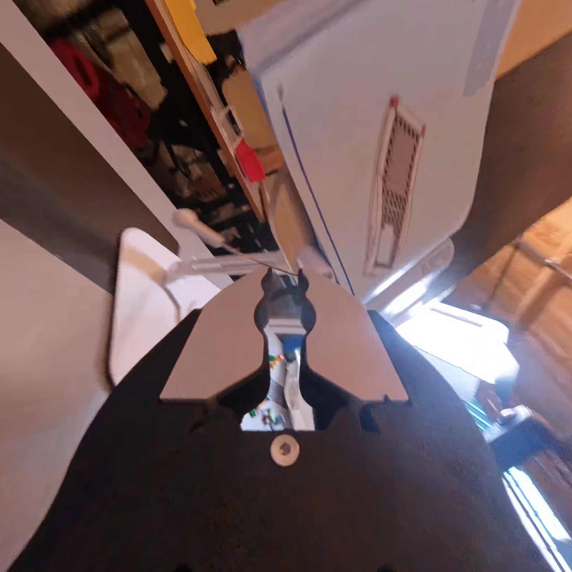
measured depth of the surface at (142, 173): 29.5 centimetres
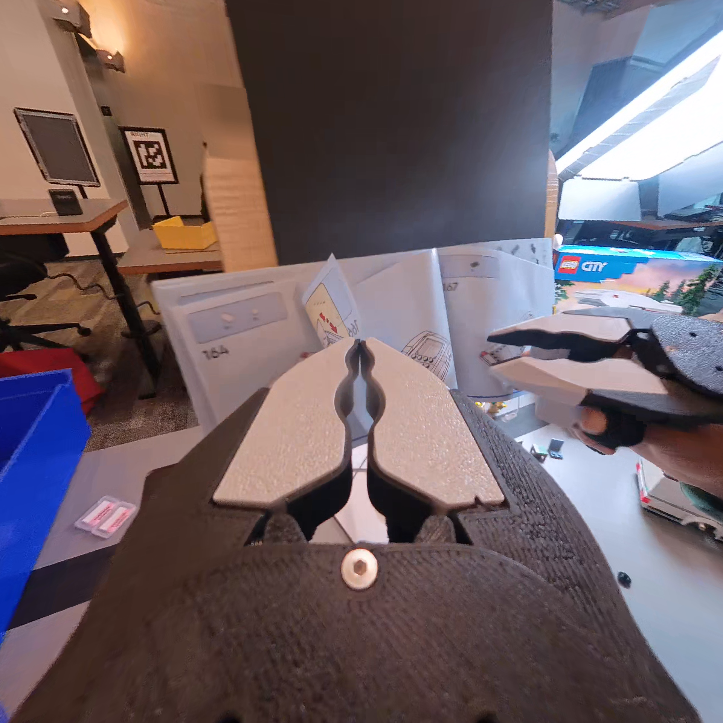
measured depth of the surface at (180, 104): 472.5 centimetres
